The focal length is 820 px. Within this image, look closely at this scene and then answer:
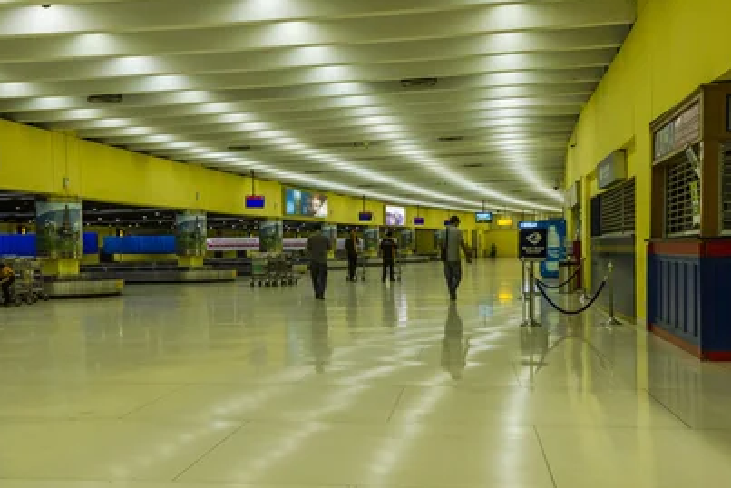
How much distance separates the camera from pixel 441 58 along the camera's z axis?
16377mm

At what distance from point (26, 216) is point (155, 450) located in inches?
1367

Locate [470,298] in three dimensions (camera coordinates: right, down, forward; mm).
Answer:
(2597, 1364, 20712)

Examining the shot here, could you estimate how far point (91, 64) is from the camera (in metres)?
16.7

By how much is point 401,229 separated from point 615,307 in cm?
5693

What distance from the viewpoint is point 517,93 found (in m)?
20.6

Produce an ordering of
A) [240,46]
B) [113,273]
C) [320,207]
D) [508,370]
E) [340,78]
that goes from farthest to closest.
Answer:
[320,207]
[113,273]
[340,78]
[240,46]
[508,370]

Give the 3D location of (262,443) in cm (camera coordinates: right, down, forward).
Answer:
(-66, 128, 520)

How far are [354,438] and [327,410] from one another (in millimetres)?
930

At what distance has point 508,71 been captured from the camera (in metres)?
17.8

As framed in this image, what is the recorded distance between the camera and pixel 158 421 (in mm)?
5874

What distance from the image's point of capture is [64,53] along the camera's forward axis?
14.9 metres

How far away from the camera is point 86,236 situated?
128 ft

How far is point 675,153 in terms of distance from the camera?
10.6 metres

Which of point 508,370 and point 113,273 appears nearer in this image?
point 508,370

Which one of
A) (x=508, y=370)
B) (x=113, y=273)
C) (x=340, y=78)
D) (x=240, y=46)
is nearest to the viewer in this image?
(x=508, y=370)

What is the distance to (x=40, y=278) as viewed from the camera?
22.5 m

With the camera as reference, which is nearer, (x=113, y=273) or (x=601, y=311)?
(x=601, y=311)

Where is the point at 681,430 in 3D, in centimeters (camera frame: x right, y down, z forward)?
(209, 125, 560)

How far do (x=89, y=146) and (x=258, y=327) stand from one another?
581 inches

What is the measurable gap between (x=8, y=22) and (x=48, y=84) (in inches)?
195

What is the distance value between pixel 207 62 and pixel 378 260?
1796 inches

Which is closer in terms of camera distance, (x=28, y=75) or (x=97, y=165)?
(x=28, y=75)
